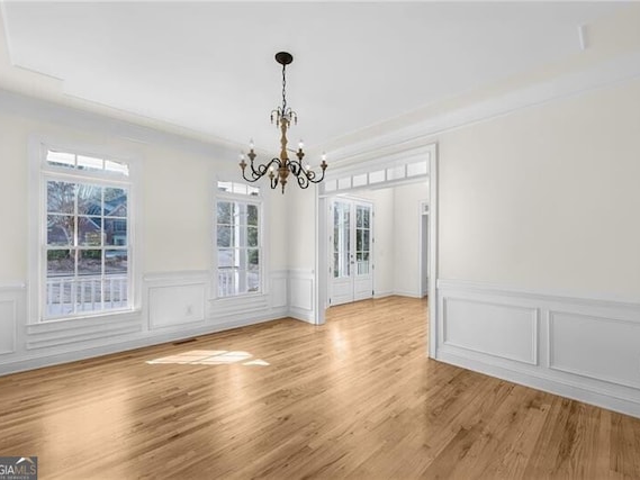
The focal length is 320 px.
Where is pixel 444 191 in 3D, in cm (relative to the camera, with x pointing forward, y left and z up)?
(367, -145, 56)

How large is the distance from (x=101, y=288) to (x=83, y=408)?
169 centimetres

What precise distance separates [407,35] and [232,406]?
10.4 ft

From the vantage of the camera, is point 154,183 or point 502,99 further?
point 154,183

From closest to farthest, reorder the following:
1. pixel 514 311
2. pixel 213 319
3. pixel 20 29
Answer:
pixel 20 29
pixel 514 311
pixel 213 319

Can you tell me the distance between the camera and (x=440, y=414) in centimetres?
250

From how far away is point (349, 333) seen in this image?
4.81 metres

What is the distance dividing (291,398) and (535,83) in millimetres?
3596

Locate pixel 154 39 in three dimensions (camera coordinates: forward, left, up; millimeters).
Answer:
(2387, 1215, 1475)

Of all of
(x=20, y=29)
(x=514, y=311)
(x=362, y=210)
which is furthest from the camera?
(x=362, y=210)

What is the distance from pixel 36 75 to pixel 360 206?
567 centimetres

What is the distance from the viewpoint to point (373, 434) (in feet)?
7.35

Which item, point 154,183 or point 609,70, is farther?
point 154,183

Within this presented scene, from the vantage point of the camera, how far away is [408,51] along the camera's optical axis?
2451 mm

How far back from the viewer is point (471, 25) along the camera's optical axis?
7.06 ft

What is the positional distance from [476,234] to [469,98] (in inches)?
54.9

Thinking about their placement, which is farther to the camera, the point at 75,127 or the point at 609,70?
the point at 75,127

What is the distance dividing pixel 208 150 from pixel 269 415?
3.78 meters

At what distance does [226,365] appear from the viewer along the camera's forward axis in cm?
355

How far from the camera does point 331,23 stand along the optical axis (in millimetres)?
2151

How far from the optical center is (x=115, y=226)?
4.07 metres

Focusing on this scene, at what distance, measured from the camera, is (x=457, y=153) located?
11.7ft

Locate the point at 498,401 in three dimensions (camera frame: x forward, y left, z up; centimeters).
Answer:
(270, -153, -139)
